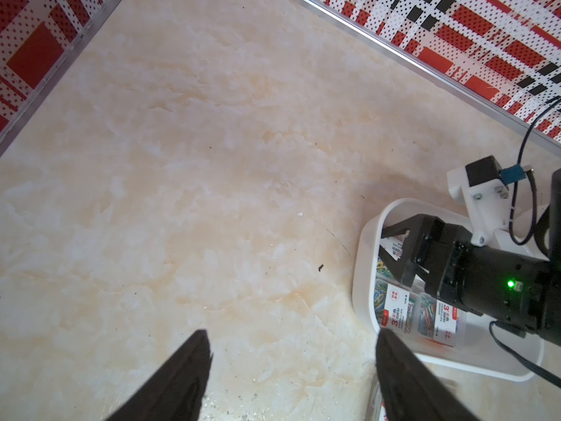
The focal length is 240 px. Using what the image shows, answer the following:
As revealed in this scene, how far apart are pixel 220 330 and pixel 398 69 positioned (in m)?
0.476

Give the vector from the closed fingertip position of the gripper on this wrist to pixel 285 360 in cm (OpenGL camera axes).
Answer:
(0.2, -11.3, -18.1)

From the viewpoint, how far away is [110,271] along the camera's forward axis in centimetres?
26.1

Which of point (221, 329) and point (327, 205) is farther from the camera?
point (327, 205)

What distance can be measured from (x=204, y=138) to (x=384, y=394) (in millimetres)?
304

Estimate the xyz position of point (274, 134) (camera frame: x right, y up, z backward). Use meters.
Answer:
(-0.008, 0.100, -0.333)

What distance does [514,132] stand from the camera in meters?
0.443

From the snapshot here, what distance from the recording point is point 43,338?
0.785ft

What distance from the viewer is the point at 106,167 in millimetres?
281

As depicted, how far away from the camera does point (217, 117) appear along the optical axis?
32.1 centimetres

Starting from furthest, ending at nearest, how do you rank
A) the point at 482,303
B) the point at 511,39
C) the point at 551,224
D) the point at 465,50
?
the point at 465,50 → the point at 511,39 → the point at 482,303 → the point at 551,224

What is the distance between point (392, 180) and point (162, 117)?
0.334 metres

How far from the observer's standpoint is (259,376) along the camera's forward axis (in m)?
0.268

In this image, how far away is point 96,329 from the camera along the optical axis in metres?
0.248

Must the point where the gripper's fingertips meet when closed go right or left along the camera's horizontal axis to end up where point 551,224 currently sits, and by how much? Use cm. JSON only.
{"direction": "right", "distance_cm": 17.7}

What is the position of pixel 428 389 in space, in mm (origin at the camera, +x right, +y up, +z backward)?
(40, -45, -63)

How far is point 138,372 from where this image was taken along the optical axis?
9.76 inches

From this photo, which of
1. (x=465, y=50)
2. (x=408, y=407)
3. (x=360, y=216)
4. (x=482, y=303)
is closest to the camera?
(x=408, y=407)

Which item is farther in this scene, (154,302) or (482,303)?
(154,302)

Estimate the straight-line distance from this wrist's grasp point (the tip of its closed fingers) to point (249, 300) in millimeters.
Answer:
198

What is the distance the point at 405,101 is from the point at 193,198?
0.375 m

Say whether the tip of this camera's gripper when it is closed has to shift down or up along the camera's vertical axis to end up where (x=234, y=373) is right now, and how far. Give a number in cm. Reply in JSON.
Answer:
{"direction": "down", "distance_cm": 11.8}

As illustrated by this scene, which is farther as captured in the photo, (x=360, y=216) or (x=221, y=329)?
(x=360, y=216)

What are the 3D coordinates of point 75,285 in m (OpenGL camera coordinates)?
(-0.209, -0.072, -0.253)

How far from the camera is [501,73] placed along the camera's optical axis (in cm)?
43.5

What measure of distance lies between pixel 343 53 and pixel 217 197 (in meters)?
0.310

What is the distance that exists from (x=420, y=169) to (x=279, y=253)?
0.872ft
